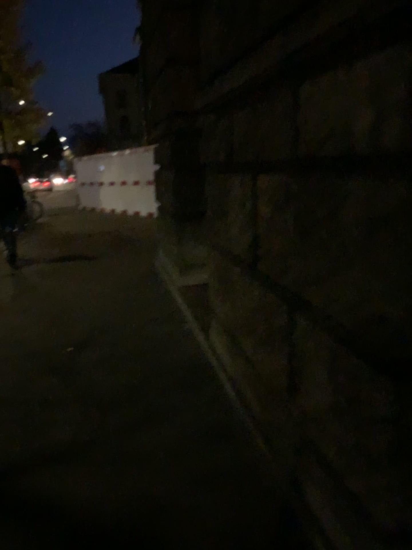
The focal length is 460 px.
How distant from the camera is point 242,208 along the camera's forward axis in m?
2.40

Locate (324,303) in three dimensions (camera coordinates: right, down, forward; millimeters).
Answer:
(404, 115, 1561)

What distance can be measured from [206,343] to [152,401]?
0.87 meters

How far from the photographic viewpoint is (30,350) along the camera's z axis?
3.69m

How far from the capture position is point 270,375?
219 centimetres

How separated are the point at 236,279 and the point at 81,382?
1287mm

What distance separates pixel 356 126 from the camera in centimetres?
127

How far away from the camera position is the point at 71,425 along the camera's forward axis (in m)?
2.54

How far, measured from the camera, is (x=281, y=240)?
74.8 inches

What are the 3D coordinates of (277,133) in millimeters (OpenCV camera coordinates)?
(295, -558, 1895)

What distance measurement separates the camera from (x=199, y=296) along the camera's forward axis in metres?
4.34

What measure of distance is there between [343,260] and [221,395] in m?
1.63

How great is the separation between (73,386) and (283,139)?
2.10 meters

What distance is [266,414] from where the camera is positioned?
2.27 meters

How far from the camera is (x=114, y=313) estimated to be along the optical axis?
14.8 ft

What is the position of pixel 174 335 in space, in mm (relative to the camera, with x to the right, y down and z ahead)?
(-260, 550, 3826)
